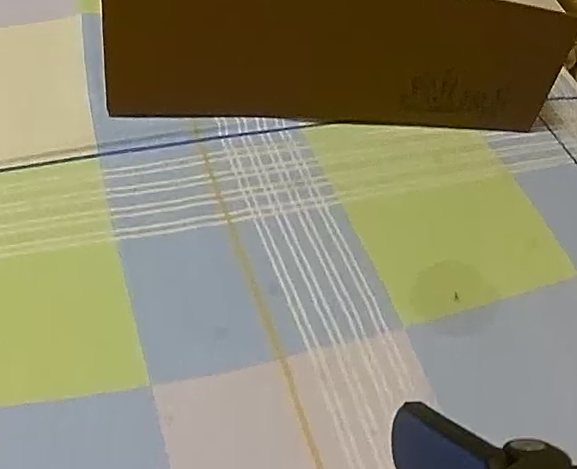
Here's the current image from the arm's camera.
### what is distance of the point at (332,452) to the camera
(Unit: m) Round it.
0.31 metres

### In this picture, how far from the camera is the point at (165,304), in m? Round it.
0.35 metres

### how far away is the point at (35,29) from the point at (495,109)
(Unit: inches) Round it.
15 inches

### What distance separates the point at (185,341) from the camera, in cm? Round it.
33 centimetres

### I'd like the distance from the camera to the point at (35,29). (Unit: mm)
491 millimetres

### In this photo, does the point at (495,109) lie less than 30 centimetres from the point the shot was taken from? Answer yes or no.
no

